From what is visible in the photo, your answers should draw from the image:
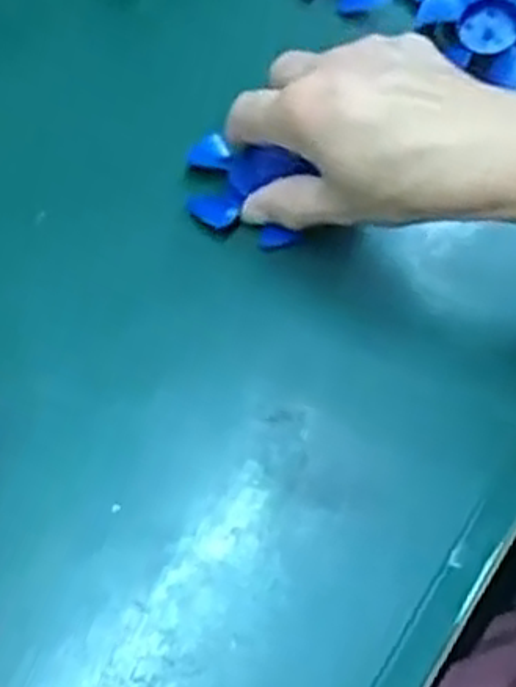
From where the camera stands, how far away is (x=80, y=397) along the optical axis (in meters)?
0.43

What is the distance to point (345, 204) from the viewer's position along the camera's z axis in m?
0.42

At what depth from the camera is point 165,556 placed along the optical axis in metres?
0.39

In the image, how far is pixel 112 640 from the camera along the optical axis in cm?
37.4

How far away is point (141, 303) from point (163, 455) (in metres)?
0.08

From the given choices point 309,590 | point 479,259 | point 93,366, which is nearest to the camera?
point 309,590

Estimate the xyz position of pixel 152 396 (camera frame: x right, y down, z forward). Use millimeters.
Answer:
(-48, 24, 437)

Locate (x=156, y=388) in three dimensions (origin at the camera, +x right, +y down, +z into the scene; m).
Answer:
(-0.046, 0.020, 0.439)

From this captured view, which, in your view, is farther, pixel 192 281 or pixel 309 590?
pixel 192 281

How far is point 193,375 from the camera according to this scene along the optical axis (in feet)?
1.45

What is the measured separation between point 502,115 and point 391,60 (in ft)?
0.18

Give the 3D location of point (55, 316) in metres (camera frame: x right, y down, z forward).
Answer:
(-0.094, -0.013, 0.449)

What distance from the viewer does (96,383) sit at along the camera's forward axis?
1.434 feet

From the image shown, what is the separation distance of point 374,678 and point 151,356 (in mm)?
170

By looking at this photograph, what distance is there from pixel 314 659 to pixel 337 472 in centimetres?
8.2

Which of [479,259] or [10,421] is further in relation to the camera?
[479,259]

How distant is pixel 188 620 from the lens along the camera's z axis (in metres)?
0.38

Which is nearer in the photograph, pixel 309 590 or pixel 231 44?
pixel 309 590

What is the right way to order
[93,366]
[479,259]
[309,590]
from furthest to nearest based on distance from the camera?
[479,259] > [93,366] > [309,590]

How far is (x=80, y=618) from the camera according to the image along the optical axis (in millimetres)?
377

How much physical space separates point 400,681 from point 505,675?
0.209 feet

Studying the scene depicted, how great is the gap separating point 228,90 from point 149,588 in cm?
26.2

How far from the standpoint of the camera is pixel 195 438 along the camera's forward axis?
42.8 centimetres
